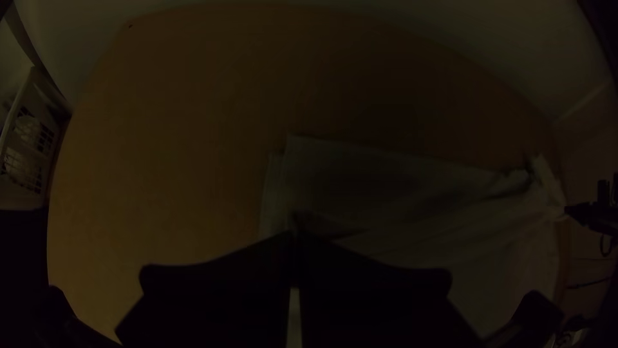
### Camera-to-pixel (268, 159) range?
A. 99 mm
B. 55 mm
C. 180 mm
C

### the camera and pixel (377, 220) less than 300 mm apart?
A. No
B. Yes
B

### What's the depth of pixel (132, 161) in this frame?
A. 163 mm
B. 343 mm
A

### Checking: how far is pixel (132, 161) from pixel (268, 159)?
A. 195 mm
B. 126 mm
B

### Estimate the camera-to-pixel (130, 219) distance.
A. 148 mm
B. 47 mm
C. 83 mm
A

